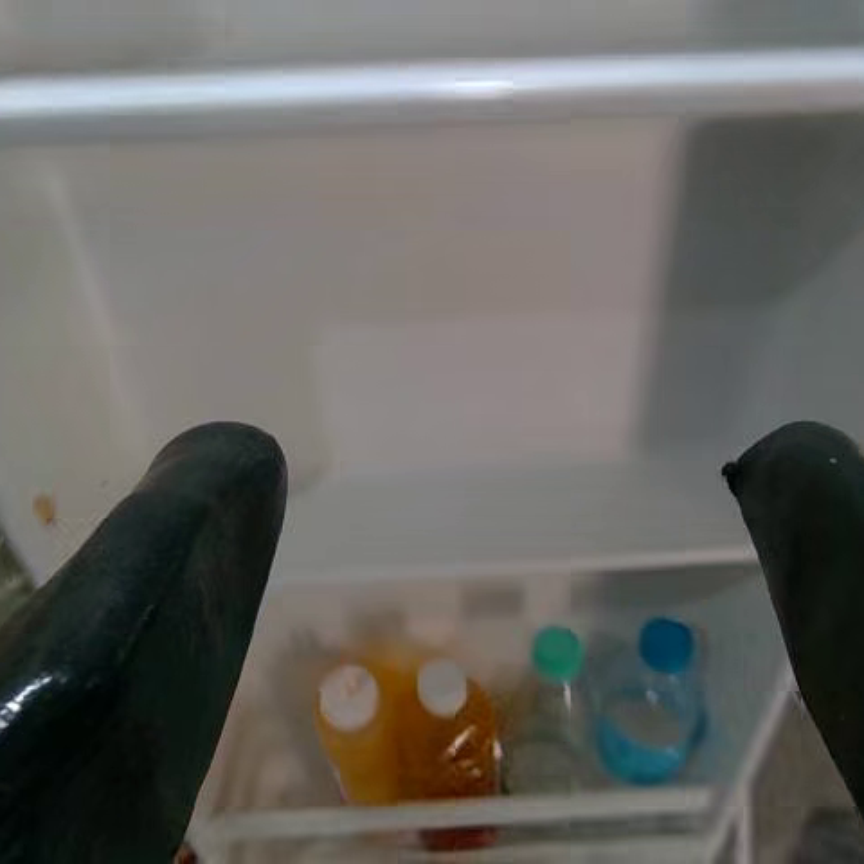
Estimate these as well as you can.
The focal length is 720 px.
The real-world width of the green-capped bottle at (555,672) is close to 4.4 cm.
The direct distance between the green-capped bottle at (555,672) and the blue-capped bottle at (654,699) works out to 6.0 cm.
